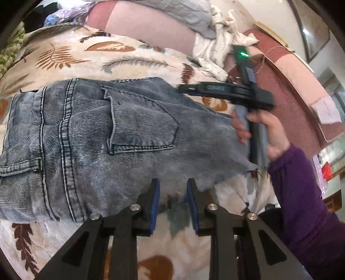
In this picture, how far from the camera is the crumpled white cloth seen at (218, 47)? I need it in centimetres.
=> Roughly 50 centimetres.
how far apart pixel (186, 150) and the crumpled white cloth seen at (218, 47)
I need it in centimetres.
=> Roughly 64 centimetres.
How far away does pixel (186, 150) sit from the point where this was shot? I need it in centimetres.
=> Roughly 20 centimetres.
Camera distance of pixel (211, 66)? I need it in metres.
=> Roughly 0.52 metres.
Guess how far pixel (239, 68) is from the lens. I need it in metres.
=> Roughly 0.15 metres.
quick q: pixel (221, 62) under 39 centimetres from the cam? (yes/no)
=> No.
